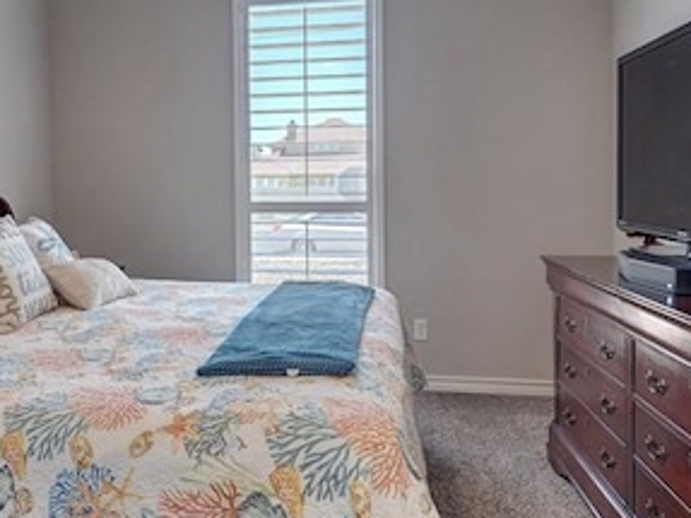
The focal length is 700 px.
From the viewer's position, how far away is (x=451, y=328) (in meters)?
4.08

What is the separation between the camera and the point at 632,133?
112 inches

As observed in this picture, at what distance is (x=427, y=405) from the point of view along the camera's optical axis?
150 inches

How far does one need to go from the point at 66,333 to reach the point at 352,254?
219 centimetres

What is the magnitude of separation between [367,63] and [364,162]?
0.56 metres

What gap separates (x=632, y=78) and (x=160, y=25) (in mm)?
2577

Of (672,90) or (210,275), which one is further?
(210,275)

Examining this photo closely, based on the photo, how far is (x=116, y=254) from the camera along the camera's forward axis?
4.16 metres

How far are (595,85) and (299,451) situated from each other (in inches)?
124

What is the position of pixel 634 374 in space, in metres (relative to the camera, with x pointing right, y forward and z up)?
(0.82, 2.24, -0.32)

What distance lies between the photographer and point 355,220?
4075mm

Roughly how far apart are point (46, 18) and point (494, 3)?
2657mm

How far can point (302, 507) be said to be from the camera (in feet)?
4.50

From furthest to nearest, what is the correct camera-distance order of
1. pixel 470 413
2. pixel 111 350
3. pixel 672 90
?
1. pixel 470 413
2. pixel 672 90
3. pixel 111 350

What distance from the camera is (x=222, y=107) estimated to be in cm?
400

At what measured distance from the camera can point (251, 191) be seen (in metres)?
4.07

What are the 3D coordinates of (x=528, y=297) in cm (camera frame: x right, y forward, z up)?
(96, 404, -19)

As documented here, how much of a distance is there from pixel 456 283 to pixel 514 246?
14.4 inches

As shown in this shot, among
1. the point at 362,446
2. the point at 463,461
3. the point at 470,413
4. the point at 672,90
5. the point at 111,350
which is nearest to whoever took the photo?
the point at 362,446

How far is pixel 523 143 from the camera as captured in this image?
394 cm

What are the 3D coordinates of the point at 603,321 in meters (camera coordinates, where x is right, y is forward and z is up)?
(0.82, 2.47, -0.19)

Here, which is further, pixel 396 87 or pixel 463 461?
pixel 396 87
